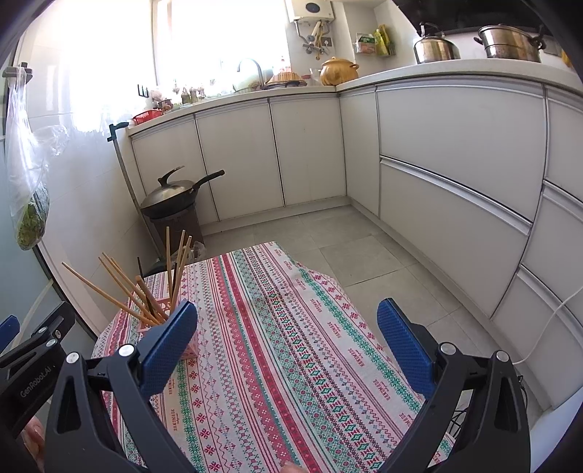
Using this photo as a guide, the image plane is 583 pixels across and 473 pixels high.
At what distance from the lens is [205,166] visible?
111.6cm

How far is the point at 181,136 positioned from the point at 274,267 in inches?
36.95

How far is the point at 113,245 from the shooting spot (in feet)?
2.392

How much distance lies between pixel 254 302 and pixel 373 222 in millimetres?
967

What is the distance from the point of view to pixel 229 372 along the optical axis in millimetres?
316

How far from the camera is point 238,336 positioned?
0.383 m

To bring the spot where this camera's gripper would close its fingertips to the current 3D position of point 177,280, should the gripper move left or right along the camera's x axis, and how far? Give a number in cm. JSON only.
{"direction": "left", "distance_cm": 17.0}

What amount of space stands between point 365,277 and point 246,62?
148.6 centimetres

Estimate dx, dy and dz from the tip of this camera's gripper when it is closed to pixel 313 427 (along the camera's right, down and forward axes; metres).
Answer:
(0.033, 0.214, 0.093)

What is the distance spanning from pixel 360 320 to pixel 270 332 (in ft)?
0.542

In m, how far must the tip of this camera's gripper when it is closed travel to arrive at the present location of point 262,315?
0.317

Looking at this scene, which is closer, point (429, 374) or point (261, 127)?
point (429, 374)

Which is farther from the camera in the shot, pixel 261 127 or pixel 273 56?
pixel 273 56

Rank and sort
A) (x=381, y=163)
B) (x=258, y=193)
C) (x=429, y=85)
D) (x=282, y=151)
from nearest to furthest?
(x=429, y=85), (x=381, y=163), (x=282, y=151), (x=258, y=193)

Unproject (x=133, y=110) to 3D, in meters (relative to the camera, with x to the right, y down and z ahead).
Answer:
(-0.938, -0.794, 0.954)

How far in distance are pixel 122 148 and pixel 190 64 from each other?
100.2cm

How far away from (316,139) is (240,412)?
1255mm

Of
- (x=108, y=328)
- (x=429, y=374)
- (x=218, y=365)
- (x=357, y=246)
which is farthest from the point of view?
(x=357, y=246)

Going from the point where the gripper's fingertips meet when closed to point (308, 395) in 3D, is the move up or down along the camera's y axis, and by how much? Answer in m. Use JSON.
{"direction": "down", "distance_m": 0.188}

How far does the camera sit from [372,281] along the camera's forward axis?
0.818 metres

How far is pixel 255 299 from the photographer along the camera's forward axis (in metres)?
0.448

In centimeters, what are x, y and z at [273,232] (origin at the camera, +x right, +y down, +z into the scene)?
(-8.1, -4.7, 127.1)

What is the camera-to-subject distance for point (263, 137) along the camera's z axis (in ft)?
3.649

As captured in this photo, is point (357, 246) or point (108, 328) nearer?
point (108, 328)

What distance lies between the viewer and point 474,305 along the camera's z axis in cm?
53.2

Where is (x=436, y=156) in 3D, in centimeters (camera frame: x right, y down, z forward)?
(47.4, -26.9, 56.6)

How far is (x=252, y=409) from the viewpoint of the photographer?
0.836ft
